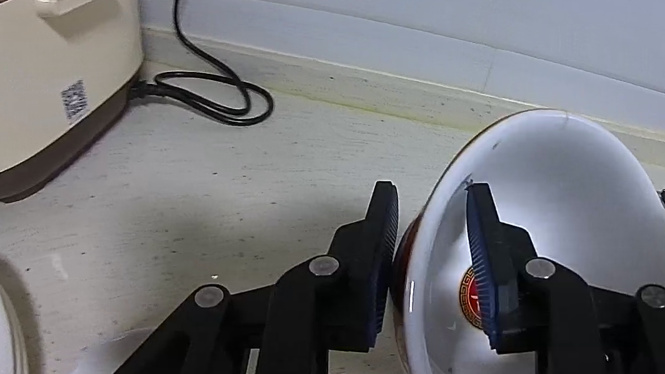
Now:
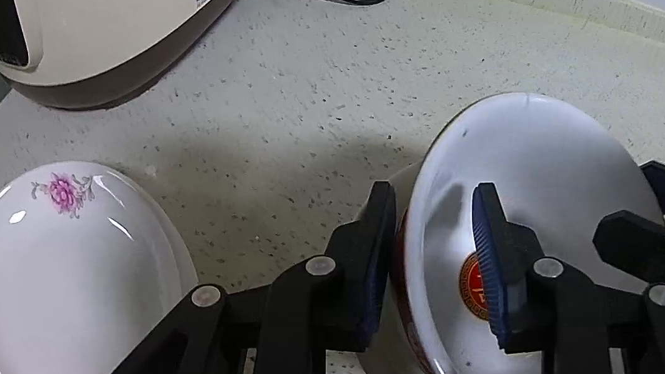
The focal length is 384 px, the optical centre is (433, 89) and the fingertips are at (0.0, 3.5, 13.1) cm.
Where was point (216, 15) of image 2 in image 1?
[98, 129]
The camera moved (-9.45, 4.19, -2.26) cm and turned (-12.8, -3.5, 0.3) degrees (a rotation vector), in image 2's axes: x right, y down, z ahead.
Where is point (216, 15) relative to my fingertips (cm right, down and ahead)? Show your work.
Same point in image 1: (98, 129)
Lens distortion: too large to triangulate
Depth ≈ 27.1 cm
Right of the camera ≈ -17.6 cm
Down from the camera ≈ -6.0 cm
From the fingertips = (right, down, depth) − fingertips = (-17.6, -6.0, 27.1) − (0.0, 3.5, 13.1) = (-17.6, -9.5, 14.0) cm
Between the fingers? no
